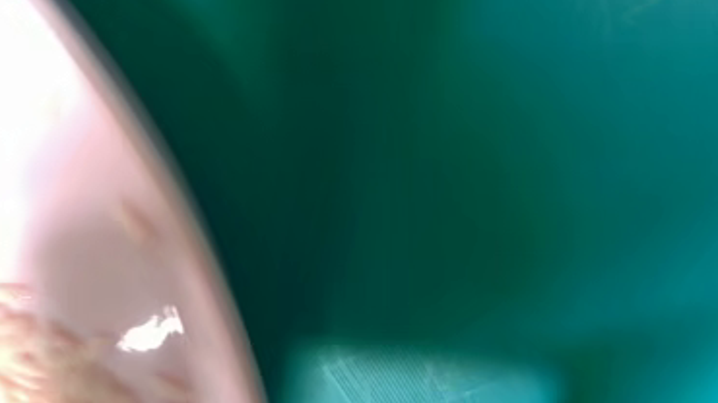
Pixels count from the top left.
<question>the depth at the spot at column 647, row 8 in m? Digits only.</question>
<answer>0.069</answer>
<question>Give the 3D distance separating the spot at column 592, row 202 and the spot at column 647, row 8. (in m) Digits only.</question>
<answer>0.022</answer>
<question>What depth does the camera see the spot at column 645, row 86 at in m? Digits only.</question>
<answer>0.071</answer>
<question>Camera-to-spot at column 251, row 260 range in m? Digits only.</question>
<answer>0.083</answer>
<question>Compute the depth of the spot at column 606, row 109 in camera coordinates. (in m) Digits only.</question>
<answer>0.073</answer>
